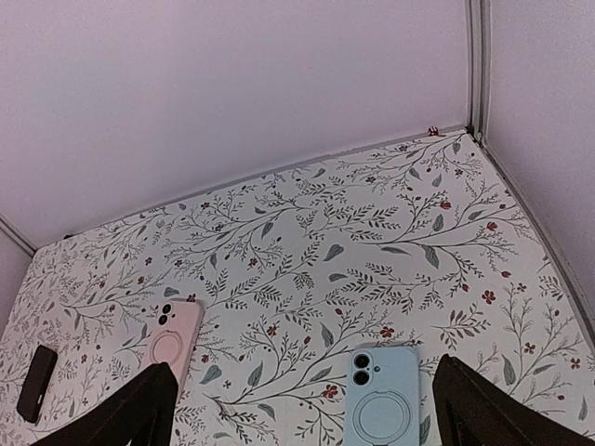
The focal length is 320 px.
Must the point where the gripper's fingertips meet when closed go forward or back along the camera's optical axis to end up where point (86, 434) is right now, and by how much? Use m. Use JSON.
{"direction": "back", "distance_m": 0.044}

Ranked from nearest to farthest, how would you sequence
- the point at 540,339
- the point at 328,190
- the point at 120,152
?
the point at 540,339
the point at 328,190
the point at 120,152

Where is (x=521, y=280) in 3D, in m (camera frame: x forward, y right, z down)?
(0.312, 0.266, 0.070)

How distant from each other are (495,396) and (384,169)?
46.1 centimetres

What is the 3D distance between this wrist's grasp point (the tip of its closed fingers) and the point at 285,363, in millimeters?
270

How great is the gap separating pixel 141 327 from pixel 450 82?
2.135ft

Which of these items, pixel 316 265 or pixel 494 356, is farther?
pixel 316 265

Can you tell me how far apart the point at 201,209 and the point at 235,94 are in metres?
0.217

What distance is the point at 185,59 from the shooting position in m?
0.428

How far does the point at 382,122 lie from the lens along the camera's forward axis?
0.536 meters

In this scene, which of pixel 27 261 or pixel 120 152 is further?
pixel 27 261

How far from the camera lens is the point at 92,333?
44.6 centimetres

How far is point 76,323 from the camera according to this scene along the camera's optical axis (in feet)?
1.540

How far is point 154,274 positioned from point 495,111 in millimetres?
643

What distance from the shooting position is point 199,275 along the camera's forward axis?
0.464m

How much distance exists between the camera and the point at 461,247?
1.204ft

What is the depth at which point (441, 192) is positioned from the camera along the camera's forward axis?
0.432 metres

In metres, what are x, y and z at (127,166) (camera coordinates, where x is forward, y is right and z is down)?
(0.566, -0.343, -0.110)

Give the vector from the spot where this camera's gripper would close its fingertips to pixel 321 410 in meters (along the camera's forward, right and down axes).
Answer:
(0.200, 0.022, 0.146)

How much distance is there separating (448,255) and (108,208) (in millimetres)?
691

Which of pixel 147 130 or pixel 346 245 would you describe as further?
pixel 147 130

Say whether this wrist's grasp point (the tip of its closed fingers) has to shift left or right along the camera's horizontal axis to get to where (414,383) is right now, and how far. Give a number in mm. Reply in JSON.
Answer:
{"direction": "right", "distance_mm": 115}

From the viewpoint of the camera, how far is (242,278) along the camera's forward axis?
1.439 ft

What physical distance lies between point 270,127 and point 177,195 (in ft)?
0.819

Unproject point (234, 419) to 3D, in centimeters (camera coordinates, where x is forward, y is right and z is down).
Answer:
(30.7, -7.3, 22.5)

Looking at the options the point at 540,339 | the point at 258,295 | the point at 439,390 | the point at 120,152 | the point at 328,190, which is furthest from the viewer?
the point at 120,152

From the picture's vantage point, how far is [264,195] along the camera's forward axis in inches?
21.20
